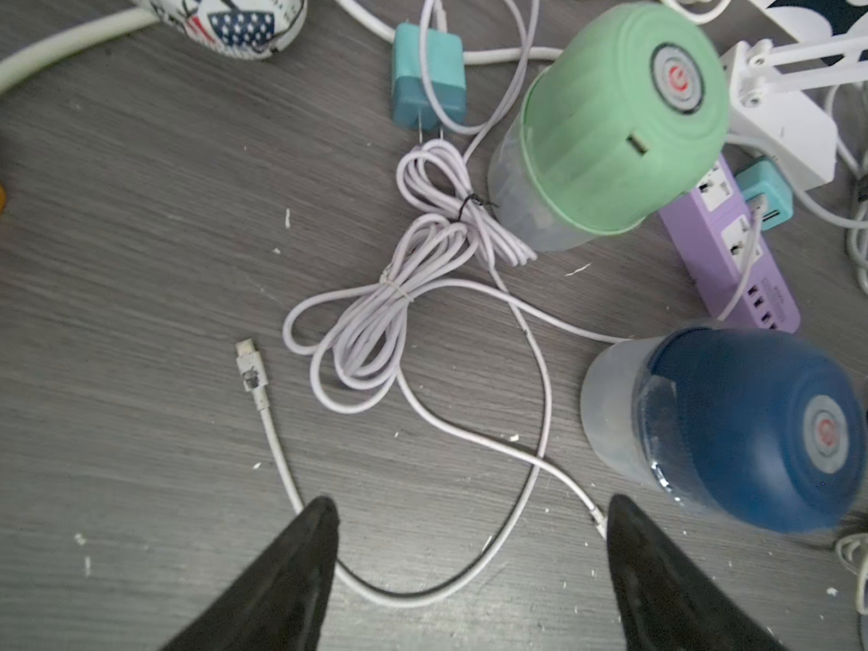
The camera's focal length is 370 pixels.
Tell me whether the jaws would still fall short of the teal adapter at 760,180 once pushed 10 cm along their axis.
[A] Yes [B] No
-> A
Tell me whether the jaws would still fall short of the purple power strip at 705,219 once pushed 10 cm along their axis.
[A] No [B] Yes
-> B
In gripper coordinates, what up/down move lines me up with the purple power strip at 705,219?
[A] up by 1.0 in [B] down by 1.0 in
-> A
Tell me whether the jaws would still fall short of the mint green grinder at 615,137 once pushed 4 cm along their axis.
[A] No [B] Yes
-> B
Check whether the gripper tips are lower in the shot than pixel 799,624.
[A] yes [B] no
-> B
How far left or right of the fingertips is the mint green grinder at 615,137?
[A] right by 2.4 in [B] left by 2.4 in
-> A
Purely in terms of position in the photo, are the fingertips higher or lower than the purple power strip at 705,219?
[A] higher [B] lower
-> B
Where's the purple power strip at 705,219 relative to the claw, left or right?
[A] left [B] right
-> B
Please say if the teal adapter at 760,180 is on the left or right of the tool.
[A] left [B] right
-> B
